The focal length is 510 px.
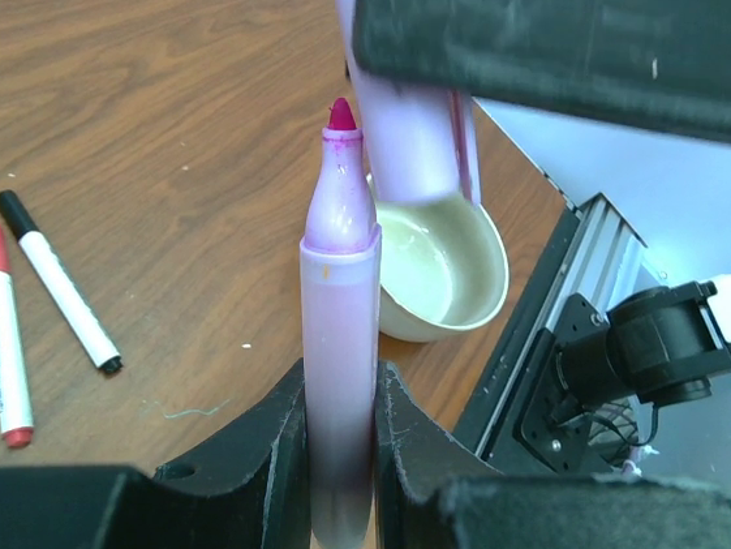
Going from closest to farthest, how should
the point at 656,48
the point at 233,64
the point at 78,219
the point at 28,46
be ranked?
the point at 656,48, the point at 78,219, the point at 28,46, the point at 233,64

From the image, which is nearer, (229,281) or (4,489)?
(4,489)

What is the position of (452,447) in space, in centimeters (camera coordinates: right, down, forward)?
(1.5, 2.9, 8.5)

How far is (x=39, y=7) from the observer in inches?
14.53

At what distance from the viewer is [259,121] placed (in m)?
0.429

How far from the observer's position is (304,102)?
0.467 meters

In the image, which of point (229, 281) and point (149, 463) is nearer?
point (149, 463)

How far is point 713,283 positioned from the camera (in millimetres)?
365

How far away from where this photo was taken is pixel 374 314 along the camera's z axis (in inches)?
4.00

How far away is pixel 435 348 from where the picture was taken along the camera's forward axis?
1.379 feet

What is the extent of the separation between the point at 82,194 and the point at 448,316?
11.11 inches

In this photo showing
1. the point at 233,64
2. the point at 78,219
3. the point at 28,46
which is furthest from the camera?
the point at 233,64

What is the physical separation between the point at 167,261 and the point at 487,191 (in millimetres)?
354

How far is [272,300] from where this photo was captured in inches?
14.32

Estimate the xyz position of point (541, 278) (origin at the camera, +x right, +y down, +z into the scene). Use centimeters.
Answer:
(18.9, 0.4, 54.3)

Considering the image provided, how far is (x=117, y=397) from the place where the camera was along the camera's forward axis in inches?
11.27

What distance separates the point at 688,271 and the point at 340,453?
0.709 meters

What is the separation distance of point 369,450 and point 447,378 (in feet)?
1.016

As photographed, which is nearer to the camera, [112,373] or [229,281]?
[112,373]

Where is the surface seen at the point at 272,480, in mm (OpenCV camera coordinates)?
(-15, 33, 80)

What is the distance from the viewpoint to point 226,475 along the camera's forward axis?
7.0 cm

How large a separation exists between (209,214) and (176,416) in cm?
14.4

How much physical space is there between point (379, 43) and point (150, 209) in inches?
12.39
